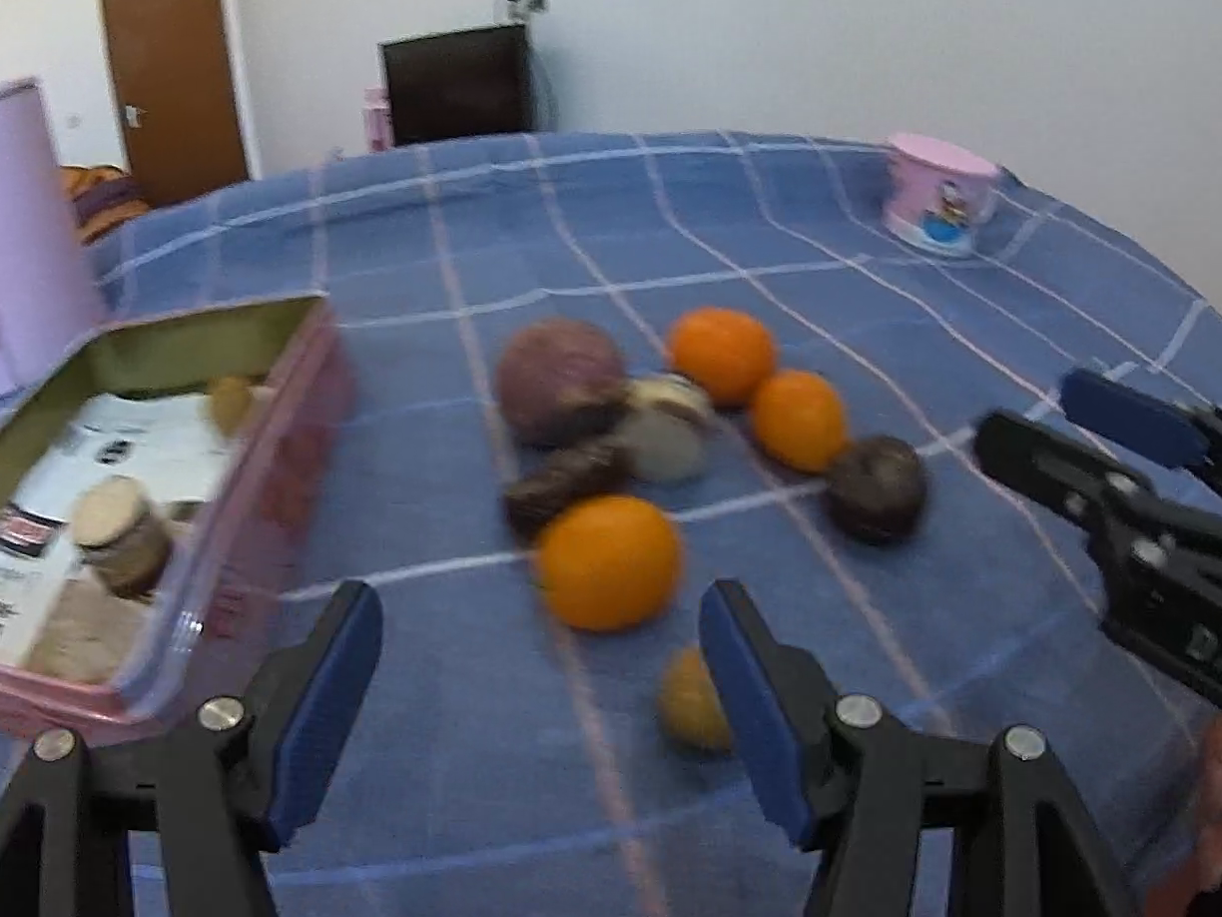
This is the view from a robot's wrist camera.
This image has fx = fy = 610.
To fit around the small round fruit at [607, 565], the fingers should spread 3.8 cm.
